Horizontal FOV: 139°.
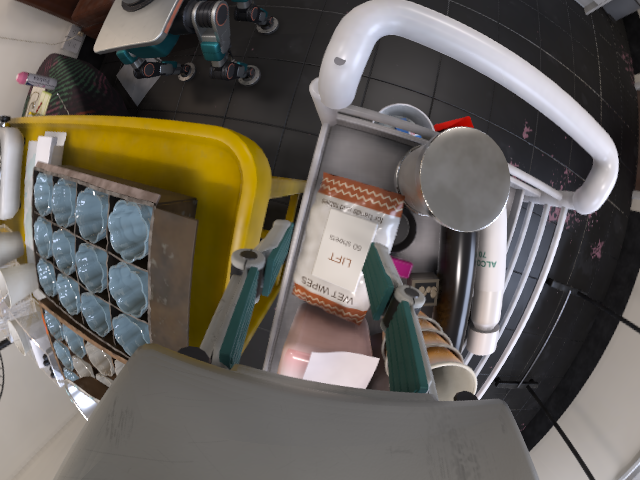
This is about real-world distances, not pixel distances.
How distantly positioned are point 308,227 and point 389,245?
3.64 inches

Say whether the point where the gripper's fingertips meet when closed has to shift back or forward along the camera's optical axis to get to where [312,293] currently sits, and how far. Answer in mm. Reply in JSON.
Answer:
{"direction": "forward", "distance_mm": 128}

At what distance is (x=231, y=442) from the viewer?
3.3cm

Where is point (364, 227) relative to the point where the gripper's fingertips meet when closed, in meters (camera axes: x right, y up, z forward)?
(0.039, 0.025, 0.090)

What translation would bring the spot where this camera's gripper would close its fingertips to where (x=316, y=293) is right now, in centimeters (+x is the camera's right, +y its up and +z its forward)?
(-1.0, -4.9, 12.6)

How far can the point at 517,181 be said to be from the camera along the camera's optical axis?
0.269 meters

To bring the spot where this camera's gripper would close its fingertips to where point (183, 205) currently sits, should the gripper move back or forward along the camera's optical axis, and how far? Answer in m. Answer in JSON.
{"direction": "forward", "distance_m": 0.026}

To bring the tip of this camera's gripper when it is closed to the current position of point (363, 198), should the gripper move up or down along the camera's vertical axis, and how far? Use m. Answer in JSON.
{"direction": "up", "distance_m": 0.055}

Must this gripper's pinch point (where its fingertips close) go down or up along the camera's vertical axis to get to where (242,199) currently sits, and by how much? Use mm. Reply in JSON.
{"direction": "up", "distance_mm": 45}

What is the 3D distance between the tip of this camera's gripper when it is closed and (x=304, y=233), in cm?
16.2

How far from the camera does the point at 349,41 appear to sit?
142 mm

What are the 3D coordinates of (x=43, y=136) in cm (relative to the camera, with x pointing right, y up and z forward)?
(-40.5, 15.2, 20.9)

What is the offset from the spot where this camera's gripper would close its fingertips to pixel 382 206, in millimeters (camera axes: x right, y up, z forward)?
(58, 46, 89)

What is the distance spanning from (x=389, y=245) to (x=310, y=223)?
91 millimetres

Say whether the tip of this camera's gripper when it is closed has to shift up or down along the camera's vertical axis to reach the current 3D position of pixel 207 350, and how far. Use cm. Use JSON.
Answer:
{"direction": "down", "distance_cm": 2.4}

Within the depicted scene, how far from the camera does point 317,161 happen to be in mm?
292

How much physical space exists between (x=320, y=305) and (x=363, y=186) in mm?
145

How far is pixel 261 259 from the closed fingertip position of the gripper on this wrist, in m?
0.058

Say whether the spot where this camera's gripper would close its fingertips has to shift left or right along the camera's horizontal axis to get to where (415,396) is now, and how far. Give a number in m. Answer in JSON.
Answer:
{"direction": "right", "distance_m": 0.019}

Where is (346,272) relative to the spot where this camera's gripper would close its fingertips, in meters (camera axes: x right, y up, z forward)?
(0.022, -0.022, 0.103)
